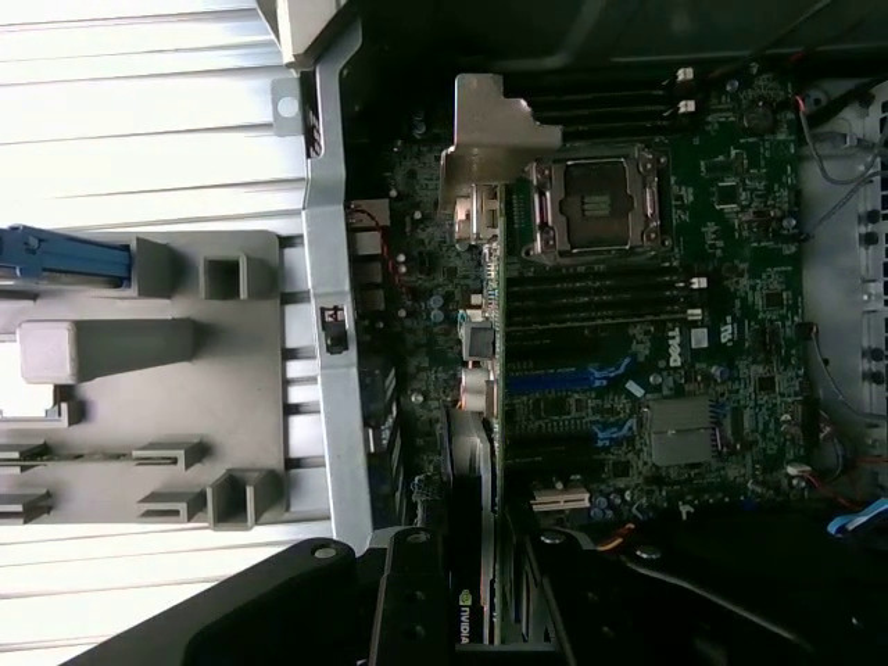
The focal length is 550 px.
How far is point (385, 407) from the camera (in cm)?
27.6
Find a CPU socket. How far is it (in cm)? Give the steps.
Location: (597, 208)
Edge pixels: (535, 217), (658, 196)
Span in the image = √((658 - 535)² + (217 - 196)²) = 125 px
Actual span ≈ 8.5 cm
Depth = focal length × actual span / span in the image = 550 × 8.5 / 125 = 37.4 cm
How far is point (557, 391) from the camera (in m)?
0.38
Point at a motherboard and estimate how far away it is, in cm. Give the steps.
Location: (655, 387)
Edge pixels: (643, 141), (660, 511)
Span in the image = √((660 - 643)² + (511 - 141)²) = 370 px
Actual span ≈ 25.6 cm
Depth = focal length × actual span / span in the image = 550 × 25.6 / 370 = 38.1 cm
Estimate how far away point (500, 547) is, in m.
0.13
